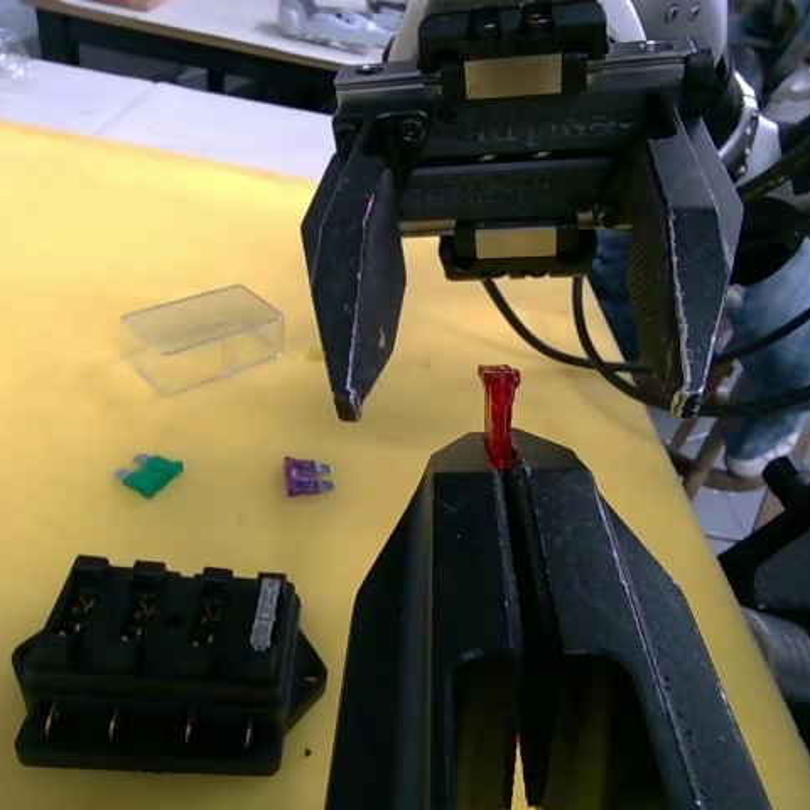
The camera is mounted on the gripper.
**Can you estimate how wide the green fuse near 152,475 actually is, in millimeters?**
Roughly 17 mm.

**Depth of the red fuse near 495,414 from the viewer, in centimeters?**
Roughly 9.0 cm.

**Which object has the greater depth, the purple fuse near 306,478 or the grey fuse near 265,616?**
The purple fuse.

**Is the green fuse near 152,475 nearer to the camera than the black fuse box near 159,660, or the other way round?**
The black fuse box.

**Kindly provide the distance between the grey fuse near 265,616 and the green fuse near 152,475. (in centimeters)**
Roughly 9.5 cm.

